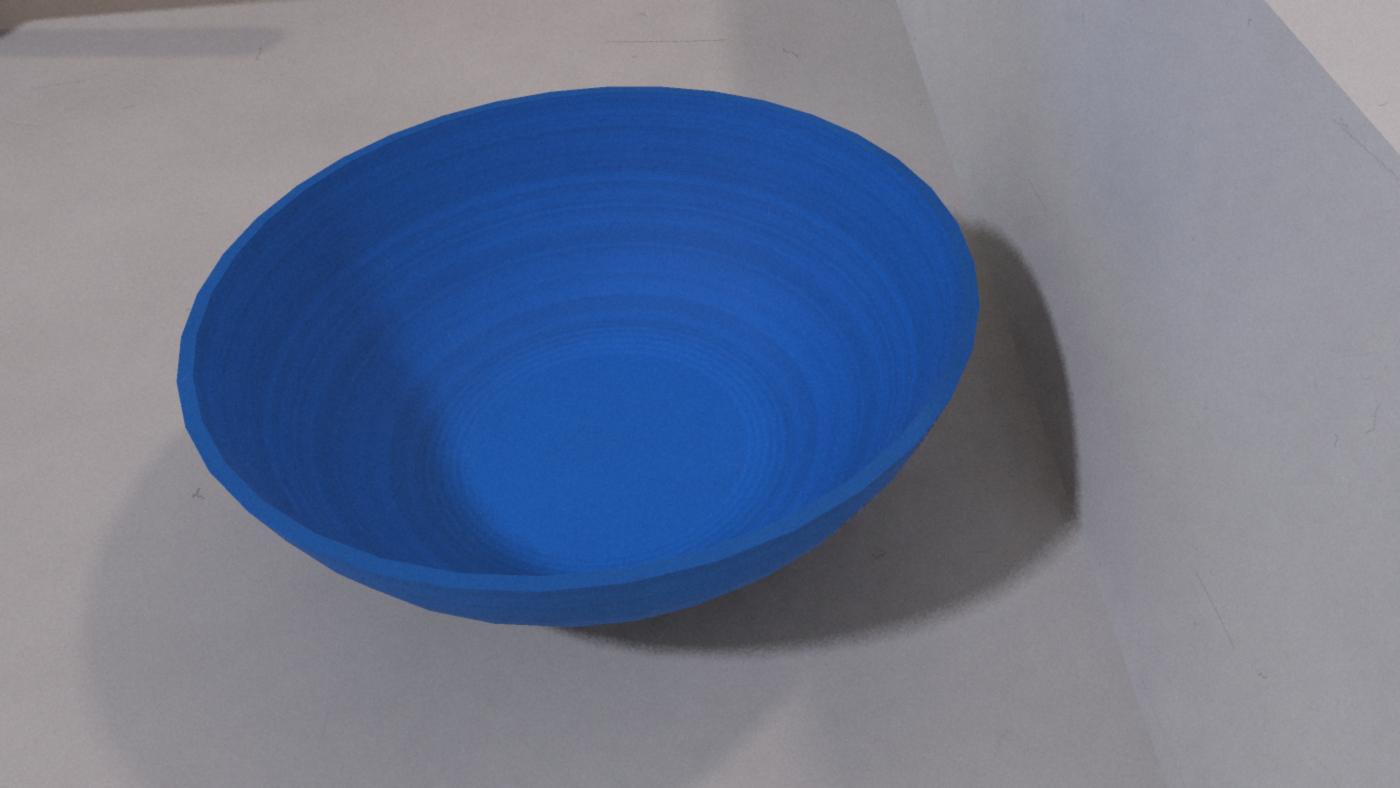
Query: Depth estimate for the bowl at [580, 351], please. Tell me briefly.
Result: The z-distance from the camera to the bowl at [580, 351] is 293 mm.
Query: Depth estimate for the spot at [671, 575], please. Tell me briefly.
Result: The z-distance from the camera to the spot at [671, 575] is 181 mm.
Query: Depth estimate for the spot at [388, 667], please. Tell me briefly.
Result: The z-distance from the camera to the spot at [388, 667] is 233 mm.
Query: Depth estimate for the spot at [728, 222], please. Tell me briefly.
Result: The z-distance from the camera to the spot at [728, 222] is 294 mm.
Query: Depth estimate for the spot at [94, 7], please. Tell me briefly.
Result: The z-distance from the camera to the spot at [94, 7] is 473 mm.
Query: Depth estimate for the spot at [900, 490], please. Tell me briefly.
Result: The z-distance from the camera to the spot at [900, 490] is 260 mm.
